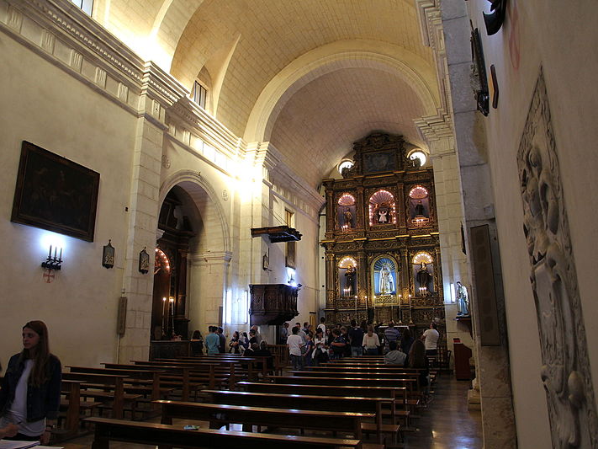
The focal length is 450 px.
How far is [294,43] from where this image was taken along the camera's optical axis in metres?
15.4

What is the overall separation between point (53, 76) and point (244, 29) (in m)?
6.89

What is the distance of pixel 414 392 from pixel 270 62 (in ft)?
39.8

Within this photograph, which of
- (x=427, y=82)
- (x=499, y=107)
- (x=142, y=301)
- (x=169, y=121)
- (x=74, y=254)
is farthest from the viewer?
(x=427, y=82)

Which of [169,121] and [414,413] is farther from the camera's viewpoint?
[169,121]

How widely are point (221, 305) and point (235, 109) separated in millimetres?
6439

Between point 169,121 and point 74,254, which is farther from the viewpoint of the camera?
point 169,121

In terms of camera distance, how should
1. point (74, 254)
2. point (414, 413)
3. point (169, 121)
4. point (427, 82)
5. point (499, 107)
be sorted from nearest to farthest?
point (499, 107) < point (414, 413) < point (74, 254) < point (169, 121) < point (427, 82)

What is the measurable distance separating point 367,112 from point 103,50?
13.0m

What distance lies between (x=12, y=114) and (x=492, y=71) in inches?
291

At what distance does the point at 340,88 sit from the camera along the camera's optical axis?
1812 cm

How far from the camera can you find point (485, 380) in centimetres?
433

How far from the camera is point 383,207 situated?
22083mm

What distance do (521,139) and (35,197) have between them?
7663 mm

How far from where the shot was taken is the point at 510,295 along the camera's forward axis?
3.60 m

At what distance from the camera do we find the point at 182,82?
1261 cm

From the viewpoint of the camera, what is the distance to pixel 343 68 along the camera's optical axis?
16233 mm

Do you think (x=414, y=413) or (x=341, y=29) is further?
(x=341, y=29)

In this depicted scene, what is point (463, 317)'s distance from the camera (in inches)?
355

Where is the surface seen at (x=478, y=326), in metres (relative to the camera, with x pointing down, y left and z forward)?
(1.00, -1.76, 4.48)

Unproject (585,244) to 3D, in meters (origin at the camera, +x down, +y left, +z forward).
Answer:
(0.06, -0.80, 1.27)

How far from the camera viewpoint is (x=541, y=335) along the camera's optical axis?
2074 mm

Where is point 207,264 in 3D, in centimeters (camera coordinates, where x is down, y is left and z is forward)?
(124, 289, 1425)
